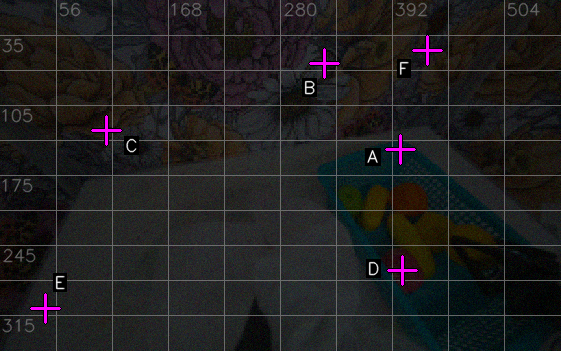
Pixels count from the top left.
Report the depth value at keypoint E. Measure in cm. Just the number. 36.2
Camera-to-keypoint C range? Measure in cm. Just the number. 50.1
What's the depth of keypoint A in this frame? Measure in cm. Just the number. 48.9
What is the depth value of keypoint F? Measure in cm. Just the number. 53.7
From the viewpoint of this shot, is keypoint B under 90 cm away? Yes.
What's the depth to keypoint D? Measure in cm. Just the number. 34.2
